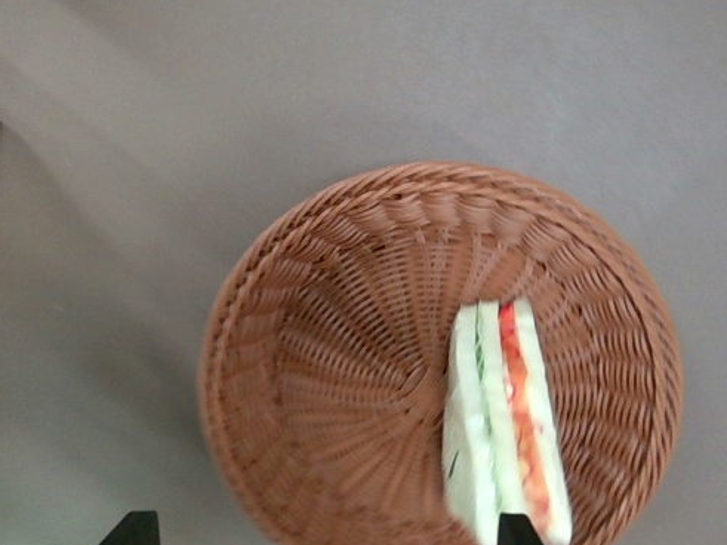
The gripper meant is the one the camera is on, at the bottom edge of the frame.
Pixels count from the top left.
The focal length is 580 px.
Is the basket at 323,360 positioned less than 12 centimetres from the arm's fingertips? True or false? false
